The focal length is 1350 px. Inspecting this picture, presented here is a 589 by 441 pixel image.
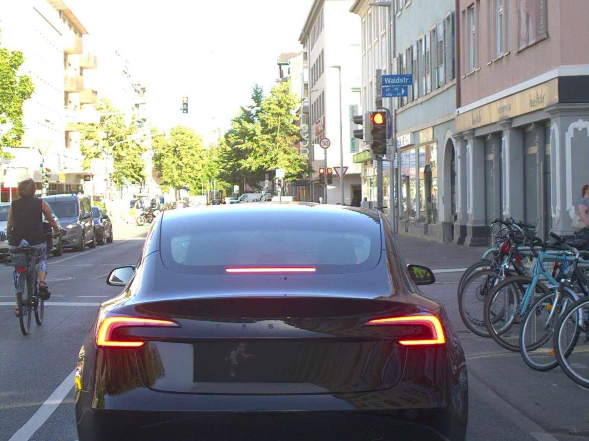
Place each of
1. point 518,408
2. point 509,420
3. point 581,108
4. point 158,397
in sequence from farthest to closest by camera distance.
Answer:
point 581,108, point 518,408, point 509,420, point 158,397

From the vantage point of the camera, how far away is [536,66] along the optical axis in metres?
30.9

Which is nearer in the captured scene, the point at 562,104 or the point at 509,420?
the point at 509,420

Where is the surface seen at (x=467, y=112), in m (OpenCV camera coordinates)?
(5.06, -3.13, 39.61)

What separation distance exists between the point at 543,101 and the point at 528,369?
62.5 ft

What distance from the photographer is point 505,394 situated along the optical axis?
33.7 ft

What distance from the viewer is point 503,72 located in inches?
1370

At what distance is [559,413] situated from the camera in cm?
924

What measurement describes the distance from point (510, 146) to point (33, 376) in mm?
25240

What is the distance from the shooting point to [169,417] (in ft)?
18.8

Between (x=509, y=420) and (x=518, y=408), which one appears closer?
(x=509, y=420)

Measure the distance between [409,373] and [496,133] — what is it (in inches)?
1218

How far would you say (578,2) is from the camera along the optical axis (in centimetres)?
2729

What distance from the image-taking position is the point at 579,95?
89.4 feet

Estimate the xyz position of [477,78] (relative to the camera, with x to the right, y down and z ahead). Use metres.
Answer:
(5.22, -4.02, 38.54)

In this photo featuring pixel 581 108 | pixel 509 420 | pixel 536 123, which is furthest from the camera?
pixel 536 123

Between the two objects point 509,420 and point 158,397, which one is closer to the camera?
point 158,397

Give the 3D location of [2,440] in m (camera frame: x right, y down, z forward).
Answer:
(-1.80, 1.35, 8.33)

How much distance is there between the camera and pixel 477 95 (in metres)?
38.7

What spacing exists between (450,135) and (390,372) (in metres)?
38.6

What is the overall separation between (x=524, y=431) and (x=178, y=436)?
3623 millimetres

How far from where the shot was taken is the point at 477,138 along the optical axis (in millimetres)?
39040

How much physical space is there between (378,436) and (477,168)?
111 ft
